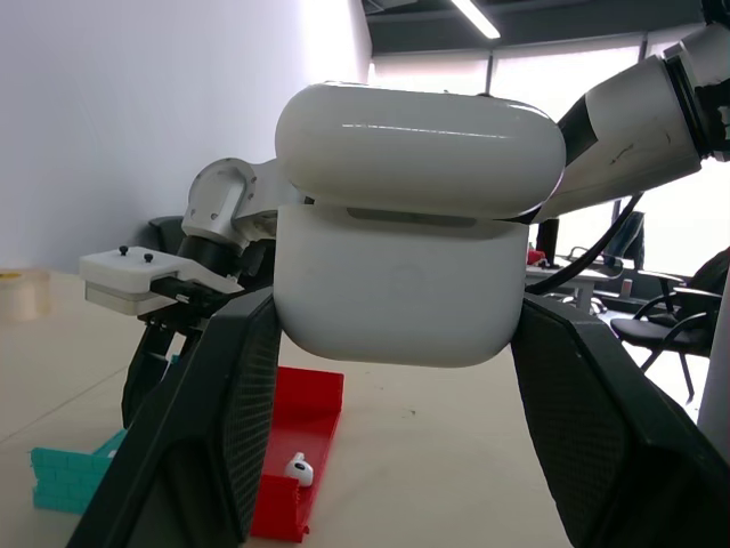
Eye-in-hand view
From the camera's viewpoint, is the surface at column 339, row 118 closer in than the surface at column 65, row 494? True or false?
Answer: true
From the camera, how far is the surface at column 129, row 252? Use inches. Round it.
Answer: Roughly 11 inches.
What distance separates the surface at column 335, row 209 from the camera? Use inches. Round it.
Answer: Maybe 3 inches.
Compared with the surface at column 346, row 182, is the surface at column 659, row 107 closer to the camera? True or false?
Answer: false
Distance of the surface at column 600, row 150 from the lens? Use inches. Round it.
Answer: It's roughly 10 inches from the lens.
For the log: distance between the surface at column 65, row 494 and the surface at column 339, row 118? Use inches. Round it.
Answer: Straight line: 12 inches.
